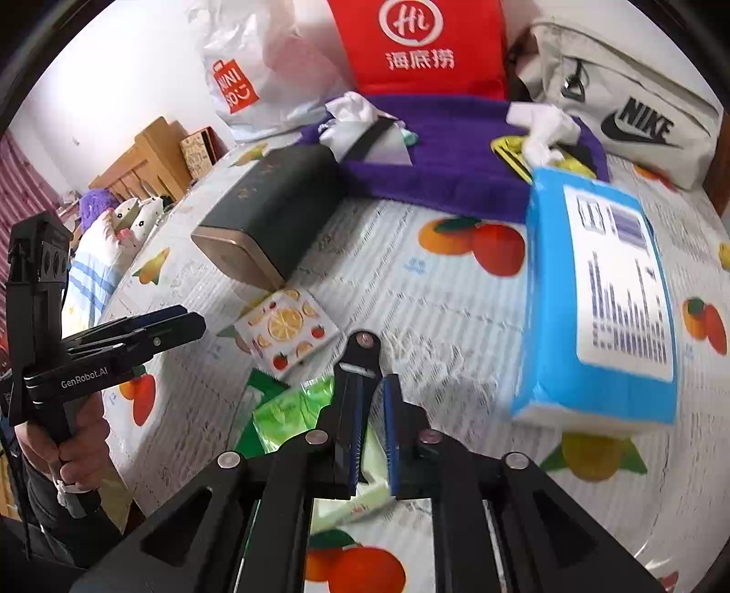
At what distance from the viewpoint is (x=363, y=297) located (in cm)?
19.7

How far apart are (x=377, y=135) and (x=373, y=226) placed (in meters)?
0.14

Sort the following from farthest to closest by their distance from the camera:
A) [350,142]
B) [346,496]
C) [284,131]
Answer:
1. [284,131]
2. [350,142]
3. [346,496]

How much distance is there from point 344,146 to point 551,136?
21.5cm

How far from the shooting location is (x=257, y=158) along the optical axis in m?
0.38

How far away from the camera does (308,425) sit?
0.417 ft

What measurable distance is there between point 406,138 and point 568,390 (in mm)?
295

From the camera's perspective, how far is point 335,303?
20.0cm

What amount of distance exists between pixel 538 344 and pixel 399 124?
12.55 inches

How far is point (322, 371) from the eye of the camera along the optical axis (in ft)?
0.57

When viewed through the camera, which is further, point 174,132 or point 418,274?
point 174,132

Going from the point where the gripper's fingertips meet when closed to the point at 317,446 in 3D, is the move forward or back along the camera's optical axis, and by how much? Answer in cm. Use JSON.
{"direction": "back", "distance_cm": 5.8}

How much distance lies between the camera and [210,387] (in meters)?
0.19

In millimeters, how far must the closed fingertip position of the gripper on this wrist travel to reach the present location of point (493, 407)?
71

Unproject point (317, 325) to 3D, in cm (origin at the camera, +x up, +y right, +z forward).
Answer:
(-1.1, -3.7, 19.2)

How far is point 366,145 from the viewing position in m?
0.27

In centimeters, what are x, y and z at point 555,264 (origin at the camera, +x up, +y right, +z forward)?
(2.2, 8.8, 11.2)

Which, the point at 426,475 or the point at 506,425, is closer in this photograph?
the point at 426,475

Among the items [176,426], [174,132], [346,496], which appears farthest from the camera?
[174,132]

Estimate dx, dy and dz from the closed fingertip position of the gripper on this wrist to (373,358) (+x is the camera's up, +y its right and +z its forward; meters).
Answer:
(0.011, 0.000, 0.021)

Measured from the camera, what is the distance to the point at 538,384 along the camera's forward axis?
0.303ft

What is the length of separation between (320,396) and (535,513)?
11.1 cm

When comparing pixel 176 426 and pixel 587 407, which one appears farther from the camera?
pixel 176 426

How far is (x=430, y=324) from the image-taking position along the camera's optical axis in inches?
6.92

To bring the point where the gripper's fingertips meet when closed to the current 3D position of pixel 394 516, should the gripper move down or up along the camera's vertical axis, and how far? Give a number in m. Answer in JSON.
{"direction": "down", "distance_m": 0.074}

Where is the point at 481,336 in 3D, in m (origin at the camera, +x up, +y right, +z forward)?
(-0.016, 0.068, 0.164)

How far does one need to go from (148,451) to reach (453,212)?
0.34 meters
